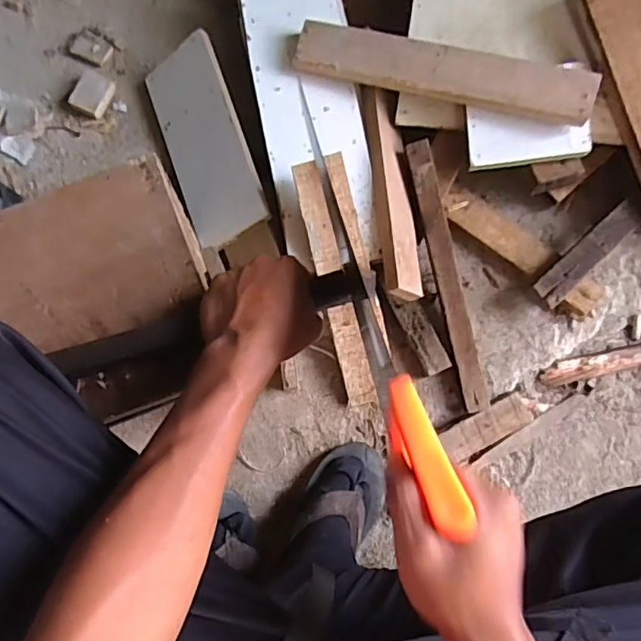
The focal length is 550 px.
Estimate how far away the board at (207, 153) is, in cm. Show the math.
Edge pixels: (173, 51), (238, 236)
Physical size ≈ 24.8 cm
Size in pixels = sqrt((238 - 173)^2 + (236 - 51)^2) = 196 px
Depth = focal length * physical size / size in pixels = 550 * 24.8 / 196 = 69.6 cm
